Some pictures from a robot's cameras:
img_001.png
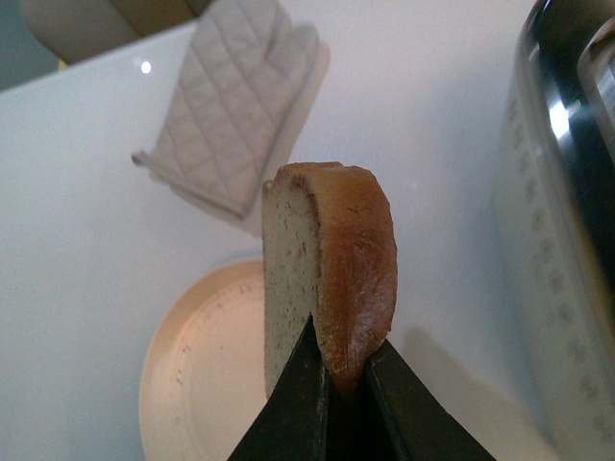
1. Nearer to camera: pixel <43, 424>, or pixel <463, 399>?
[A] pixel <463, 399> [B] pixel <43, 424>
A
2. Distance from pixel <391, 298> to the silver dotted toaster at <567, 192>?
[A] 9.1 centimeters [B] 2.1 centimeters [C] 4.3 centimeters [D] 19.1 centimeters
A
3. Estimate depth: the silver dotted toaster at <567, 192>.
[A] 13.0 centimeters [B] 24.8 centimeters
A
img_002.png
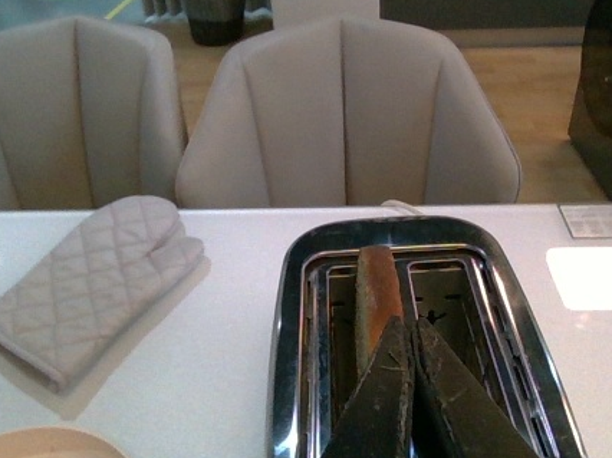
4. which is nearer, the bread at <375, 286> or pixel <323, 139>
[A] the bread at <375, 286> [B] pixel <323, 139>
A
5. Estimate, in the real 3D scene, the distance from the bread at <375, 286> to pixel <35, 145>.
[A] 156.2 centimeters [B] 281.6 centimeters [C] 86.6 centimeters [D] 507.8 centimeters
C
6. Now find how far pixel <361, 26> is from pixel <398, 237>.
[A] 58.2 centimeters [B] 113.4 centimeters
A
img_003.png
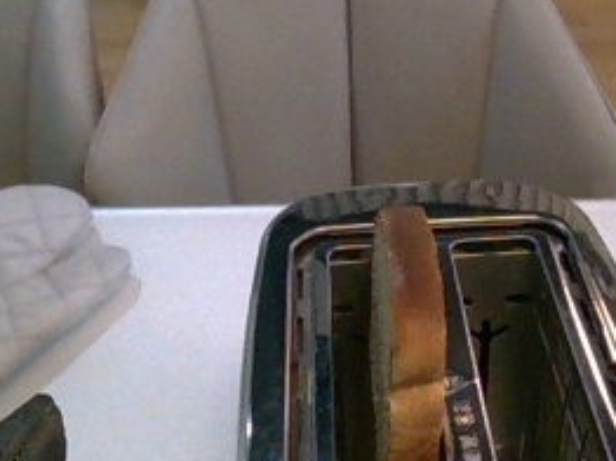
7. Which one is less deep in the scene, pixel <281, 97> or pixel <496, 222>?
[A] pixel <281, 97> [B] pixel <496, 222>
B
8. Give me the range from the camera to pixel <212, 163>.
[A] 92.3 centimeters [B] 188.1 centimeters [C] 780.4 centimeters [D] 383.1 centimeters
A
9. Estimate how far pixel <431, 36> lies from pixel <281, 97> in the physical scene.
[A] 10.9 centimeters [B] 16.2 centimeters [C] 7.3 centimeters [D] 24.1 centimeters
B
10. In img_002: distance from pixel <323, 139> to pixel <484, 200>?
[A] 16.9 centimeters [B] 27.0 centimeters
B
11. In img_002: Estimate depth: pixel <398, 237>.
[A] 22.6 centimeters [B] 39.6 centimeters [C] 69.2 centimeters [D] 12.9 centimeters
B
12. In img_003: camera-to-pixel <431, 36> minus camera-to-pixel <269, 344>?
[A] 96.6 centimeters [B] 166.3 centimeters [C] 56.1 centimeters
C
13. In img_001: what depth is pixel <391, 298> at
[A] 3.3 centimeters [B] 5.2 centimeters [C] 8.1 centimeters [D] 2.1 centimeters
C
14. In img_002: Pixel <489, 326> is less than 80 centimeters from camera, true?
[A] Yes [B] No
A
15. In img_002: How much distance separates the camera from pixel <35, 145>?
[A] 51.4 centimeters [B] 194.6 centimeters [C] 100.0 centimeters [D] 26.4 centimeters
C
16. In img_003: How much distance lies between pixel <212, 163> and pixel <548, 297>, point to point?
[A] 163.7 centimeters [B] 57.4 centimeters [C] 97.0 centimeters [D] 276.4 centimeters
B
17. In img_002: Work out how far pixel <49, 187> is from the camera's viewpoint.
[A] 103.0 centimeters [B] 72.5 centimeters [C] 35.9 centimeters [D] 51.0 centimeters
A
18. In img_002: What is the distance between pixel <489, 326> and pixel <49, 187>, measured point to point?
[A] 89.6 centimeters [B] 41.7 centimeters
A
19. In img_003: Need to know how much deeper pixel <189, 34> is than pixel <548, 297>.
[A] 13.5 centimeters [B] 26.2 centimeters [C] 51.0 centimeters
C
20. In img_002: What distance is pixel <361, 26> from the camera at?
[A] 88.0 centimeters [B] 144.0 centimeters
A
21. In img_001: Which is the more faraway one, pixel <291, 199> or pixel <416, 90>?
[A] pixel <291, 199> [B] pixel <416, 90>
B
